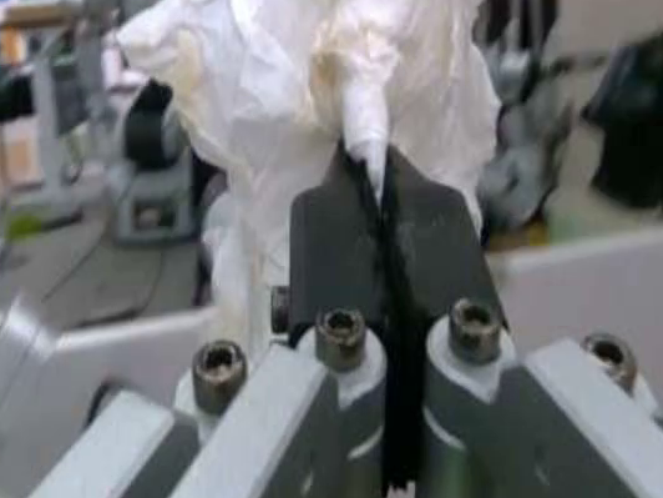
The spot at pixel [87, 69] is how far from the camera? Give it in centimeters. 252.4
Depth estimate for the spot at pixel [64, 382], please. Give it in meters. 0.613
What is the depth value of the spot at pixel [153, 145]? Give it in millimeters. 2276
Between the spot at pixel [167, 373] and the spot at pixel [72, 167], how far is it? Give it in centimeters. 255.6
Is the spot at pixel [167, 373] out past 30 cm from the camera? yes
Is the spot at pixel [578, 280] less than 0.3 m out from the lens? no
